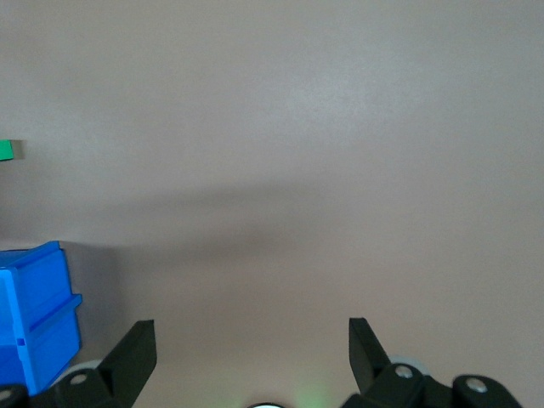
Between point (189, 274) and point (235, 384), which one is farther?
point (235, 384)

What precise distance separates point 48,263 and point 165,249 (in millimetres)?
209

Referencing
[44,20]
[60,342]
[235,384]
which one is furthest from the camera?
[235,384]

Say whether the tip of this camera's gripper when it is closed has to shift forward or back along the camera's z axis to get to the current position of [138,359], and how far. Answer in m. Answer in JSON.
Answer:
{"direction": "back", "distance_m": 0.033}

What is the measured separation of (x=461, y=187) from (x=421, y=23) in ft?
0.953

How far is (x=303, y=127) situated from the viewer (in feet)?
1.915

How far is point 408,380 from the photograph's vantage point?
3.89 inches

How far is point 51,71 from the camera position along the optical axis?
0.583 m

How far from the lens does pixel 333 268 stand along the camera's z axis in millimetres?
632

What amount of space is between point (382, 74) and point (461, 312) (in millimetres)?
476

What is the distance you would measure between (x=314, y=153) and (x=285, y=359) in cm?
42.1

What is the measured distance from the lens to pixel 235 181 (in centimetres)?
60.8

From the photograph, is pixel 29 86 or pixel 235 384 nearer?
pixel 29 86

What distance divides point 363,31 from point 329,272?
16.99 inches

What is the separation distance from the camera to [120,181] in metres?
0.617

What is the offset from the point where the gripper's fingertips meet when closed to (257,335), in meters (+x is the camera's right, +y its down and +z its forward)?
(-0.024, 0.204, 0.503)

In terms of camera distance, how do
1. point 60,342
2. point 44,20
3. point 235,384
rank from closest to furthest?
point 44,20 < point 60,342 < point 235,384

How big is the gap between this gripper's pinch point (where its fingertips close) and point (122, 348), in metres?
0.062

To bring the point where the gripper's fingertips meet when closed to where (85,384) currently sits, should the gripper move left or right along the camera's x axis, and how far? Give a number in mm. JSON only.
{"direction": "left", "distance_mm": 48}

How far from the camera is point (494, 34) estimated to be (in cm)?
54.0

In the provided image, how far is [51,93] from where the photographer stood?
0.591 m

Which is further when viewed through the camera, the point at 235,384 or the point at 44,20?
the point at 235,384

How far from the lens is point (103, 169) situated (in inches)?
24.18

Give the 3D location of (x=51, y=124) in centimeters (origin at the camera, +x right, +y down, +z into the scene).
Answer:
(-41.1, -14.9, 60.2)

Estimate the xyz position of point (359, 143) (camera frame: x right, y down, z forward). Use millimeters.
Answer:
(153, -111, 585)

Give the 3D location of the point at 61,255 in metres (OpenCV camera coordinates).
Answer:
(-0.416, 0.098, 0.639)

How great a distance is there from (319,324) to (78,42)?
0.685 meters
